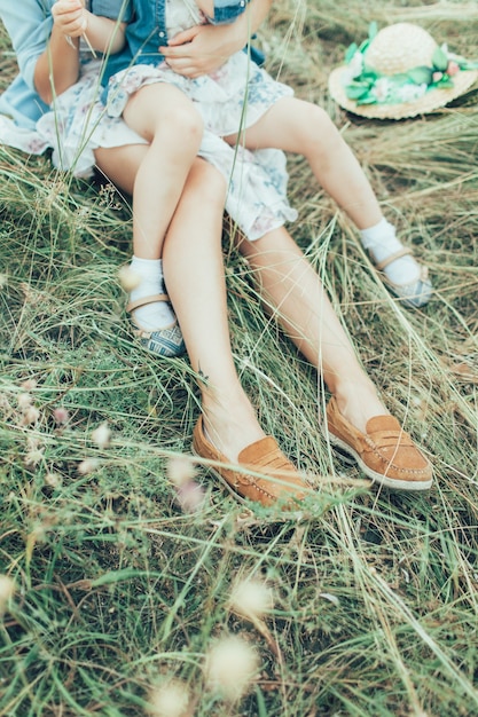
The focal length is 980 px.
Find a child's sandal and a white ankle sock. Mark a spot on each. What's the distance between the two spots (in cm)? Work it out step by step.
Child's sandal: pixel (158, 336), depth: about 171.9 cm
White ankle sock: pixel (148, 290), depth: about 172.9 cm
Offset in the image plane: about 8.3 cm
Depth offset = 172.9 - 171.9 = 1.0 cm
Total distance = sqrt(offset in the image plane^2 + depth offset^2) = sqrt(8.3^2 + 1.0^2) = 8.4 cm
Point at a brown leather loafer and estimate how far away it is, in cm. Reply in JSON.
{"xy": [256, 463], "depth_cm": 158.8}
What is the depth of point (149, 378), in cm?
167.9
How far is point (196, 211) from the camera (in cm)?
172.1
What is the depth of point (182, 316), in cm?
168.6
